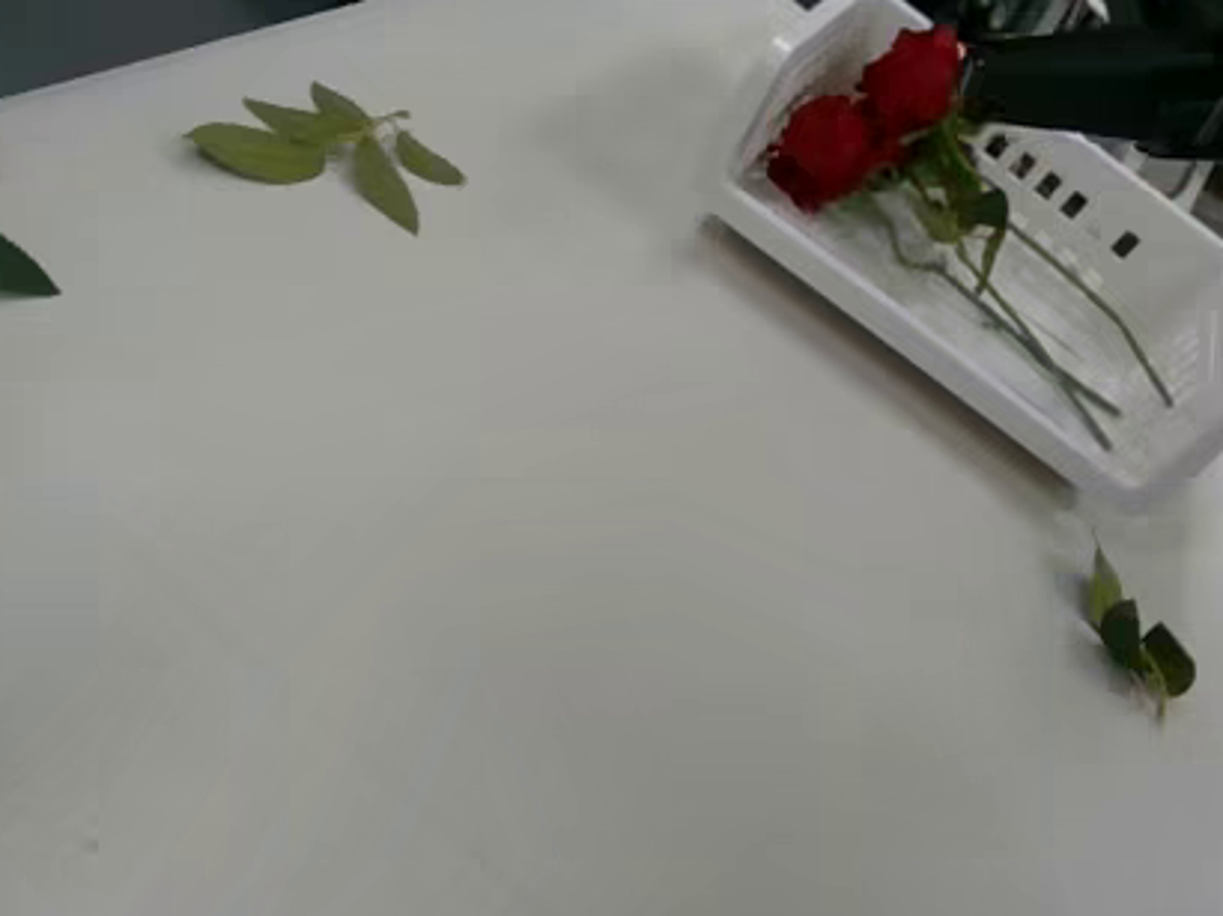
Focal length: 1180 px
If I flick the red flower @ (818, 156) sideways toward whichever left-or-right border of the image is closest, does it go left or right?
Right

Would taping a card over the left half of the image leave the red rose @ (920, 82) mostly uncovered?
Yes

Suppose the left side of the image were blacked out. Would the red rose @ (920, 82) be hidden?
No

